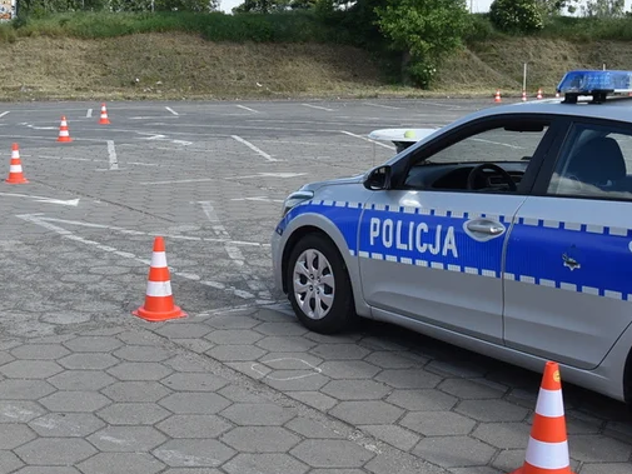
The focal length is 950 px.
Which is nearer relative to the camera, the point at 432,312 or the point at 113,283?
the point at 432,312

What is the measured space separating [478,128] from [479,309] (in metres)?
1.00

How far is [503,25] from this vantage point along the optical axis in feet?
157

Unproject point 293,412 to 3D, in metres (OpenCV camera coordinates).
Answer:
(-0.12, 0.87, 4.81)

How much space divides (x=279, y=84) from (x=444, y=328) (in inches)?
1432

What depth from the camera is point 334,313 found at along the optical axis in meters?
5.91

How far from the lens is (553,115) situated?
4.99 meters

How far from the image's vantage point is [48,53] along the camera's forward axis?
4115 cm

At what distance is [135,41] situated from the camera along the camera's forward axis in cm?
4333

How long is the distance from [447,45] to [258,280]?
1379 inches

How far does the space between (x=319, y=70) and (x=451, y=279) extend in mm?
38267

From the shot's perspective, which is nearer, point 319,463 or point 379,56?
point 319,463

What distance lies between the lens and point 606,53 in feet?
158

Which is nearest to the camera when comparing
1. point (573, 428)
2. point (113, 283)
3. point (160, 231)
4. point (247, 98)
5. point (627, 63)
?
point (573, 428)

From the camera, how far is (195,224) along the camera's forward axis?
9.78 meters

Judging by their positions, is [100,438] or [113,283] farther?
[113,283]

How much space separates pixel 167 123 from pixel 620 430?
1962 centimetres

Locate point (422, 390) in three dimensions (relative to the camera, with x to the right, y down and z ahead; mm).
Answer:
(545, 803, 5192)

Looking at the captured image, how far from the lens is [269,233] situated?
937 centimetres

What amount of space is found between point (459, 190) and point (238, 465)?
6.57 feet

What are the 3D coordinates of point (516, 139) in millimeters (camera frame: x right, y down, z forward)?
(1313, -655, 6558)

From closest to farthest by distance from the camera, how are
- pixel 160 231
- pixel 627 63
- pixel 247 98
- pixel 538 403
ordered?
pixel 538 403 → pixel 160 231 → pixel 247 98 → pixel 627 63

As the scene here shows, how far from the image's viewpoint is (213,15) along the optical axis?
1789 inches
